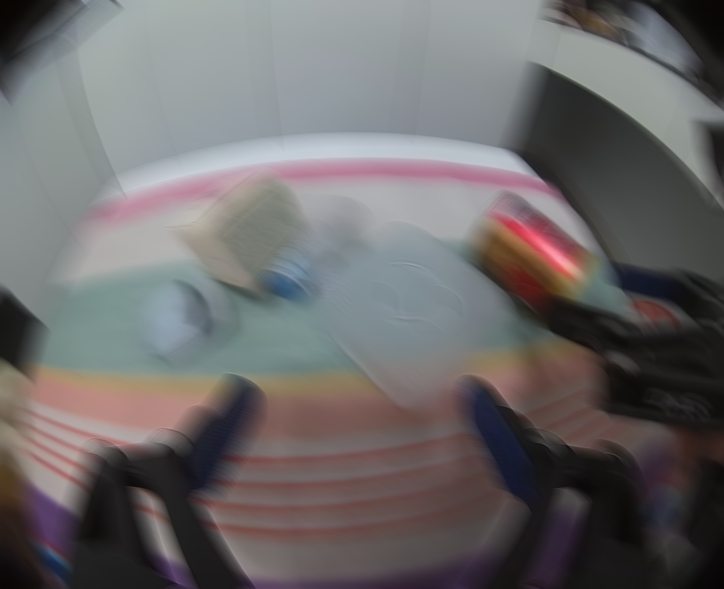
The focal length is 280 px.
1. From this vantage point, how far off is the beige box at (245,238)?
123mm
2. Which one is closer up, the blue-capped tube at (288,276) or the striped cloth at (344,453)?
The striped cloth
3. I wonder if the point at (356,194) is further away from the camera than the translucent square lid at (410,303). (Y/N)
Y
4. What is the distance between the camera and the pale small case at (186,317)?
131mm
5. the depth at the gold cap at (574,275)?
115mm
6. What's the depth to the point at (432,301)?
131mm
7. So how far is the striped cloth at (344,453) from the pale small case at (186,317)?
109mm
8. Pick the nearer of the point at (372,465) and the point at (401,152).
The point at (372,465)
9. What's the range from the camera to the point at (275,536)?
90mm
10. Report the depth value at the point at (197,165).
245mm
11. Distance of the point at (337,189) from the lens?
215mm
